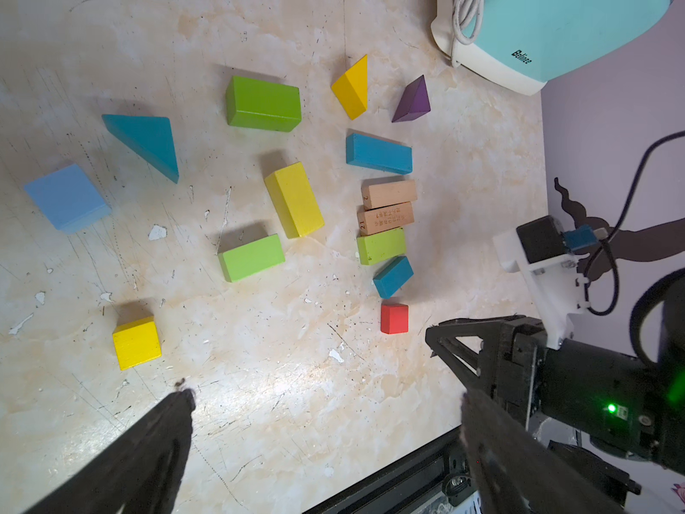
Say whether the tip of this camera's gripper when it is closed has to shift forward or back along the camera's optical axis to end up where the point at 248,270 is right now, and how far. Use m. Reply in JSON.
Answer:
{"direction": "forward", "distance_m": 0.138}

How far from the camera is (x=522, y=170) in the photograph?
0.542m

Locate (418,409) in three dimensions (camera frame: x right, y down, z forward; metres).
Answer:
(0.095, 0.182, 0.381)

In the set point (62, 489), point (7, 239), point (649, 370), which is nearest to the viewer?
point (62, 489)

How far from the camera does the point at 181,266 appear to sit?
0.227 m

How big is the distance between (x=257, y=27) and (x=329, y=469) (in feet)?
1.387

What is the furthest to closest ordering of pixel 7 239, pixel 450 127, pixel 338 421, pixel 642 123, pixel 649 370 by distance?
pixel 642 123 → pixel 450 127 → pixel 338 421 → pixel 649 370 → pixel 7 239

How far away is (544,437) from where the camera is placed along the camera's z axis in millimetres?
542

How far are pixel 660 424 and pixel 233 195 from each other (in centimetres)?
32.3

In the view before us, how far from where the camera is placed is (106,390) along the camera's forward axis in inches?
7.83

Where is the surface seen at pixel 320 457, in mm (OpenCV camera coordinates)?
(-23, 192, 300)

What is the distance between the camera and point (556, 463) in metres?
0.070

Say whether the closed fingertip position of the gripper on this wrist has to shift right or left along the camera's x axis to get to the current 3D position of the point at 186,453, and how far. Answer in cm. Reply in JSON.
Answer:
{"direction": "left", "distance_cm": 4.5}

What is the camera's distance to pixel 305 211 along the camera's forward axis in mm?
259

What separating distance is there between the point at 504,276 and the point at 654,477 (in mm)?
448

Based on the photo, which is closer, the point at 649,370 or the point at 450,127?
the point at 649,370

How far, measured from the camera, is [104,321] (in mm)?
198

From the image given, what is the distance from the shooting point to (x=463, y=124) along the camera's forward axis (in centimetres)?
44.5

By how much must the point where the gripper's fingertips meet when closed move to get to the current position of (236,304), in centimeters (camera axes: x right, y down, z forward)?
(-8.8, -0.8, 15.6)

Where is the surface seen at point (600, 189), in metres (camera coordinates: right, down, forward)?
(0.498, -0.124, 0.593)

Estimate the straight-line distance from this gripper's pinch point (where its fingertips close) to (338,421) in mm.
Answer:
246

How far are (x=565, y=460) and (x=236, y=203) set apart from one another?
0.458m

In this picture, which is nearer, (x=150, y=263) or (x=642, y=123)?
(x=150, y=263)

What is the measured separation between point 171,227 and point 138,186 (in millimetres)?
37

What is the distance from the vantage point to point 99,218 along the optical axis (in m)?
0.193

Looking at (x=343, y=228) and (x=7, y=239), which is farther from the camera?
(x=343, y=228)

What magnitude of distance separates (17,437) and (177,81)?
262 mm
